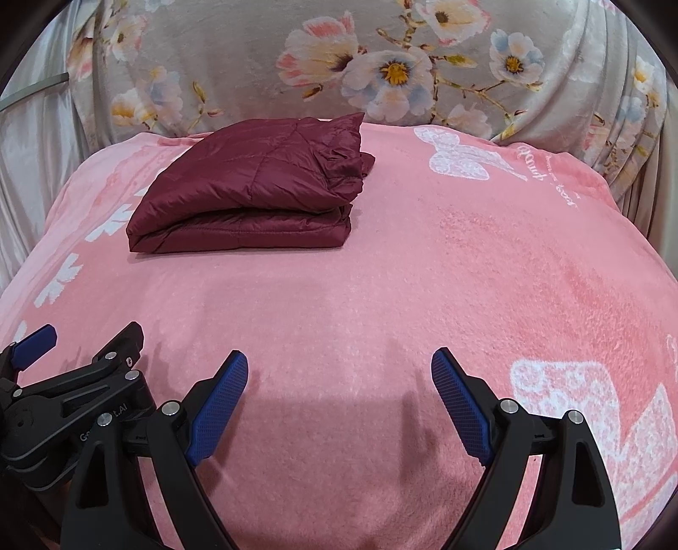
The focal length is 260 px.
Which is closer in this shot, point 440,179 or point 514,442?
point 514,442

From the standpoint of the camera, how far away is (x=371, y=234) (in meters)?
0.245

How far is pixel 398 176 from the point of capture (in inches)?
13.96

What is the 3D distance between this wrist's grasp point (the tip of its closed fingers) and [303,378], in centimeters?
3.1

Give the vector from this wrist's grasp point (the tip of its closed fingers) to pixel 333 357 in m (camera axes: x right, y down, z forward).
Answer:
(-0.005, 0.007, 0.023)

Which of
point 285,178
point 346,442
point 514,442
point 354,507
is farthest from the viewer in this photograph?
point 285,178

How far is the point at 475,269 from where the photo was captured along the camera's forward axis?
204 millimetres

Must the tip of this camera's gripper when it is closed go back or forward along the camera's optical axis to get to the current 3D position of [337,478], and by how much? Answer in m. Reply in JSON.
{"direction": "back", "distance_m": 0.028}

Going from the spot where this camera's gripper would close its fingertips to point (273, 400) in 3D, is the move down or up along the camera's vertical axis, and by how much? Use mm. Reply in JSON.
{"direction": "down", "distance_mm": 27}

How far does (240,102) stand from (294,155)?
0.469 m

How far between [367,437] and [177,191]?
246 mm

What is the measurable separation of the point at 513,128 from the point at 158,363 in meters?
0.797

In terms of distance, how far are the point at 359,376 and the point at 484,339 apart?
8.7 cm

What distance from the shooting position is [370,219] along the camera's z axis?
0.872ft

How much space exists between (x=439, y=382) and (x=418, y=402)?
1.28 inches

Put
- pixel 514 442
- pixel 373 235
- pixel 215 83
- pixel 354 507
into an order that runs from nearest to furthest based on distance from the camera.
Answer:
pixel 514 442 → pixel 354 507 → pixel 373 235 → pixel 215 83

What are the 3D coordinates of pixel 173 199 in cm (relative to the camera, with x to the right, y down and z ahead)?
(-15.2, -7.7, 19.8)

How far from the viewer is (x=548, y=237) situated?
247 mm

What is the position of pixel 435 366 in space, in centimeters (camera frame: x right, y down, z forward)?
(4.3, 3.7, 11.0)

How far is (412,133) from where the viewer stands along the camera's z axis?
0.524 meters

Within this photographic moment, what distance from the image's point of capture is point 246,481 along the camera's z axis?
0.097 metres

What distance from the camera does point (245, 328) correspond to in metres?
0.168

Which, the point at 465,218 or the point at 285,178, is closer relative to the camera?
the point at 285,178

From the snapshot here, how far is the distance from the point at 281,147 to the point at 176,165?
5.56 inches

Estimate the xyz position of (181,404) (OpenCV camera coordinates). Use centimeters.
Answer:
(-5.2, 3.9, 6.8)

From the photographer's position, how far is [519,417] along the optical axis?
0.061 meters

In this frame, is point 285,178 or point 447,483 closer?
point 447,483
